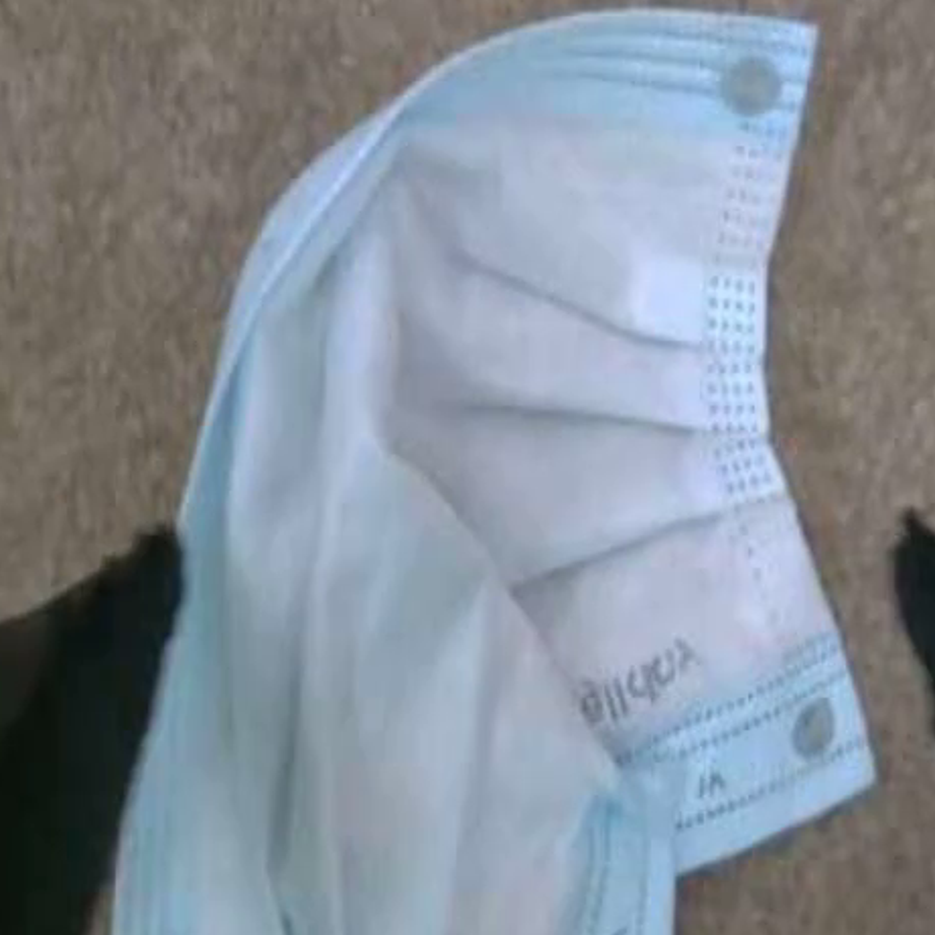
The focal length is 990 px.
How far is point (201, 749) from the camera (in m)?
0.14
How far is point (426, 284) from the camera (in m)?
0.14
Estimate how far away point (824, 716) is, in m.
0.15
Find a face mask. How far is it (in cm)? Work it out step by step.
Position in the image: (506, 668)
Endpoints: (182, 511), (834, 631)
Size in the image = √((834 - 182)² + (631 - 511)²) = 663 px
Physical size ≈ 9.8 cm
Depth = focal length × physical size / size in the image = 990 × 9.8 / 663 = 14.6 cm
